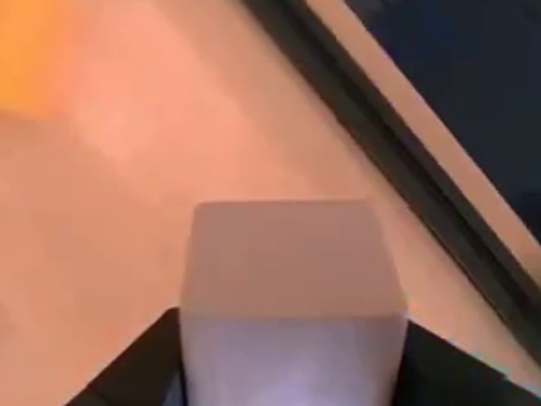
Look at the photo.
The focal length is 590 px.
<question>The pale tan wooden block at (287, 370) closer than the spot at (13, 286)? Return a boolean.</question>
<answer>True</answer>
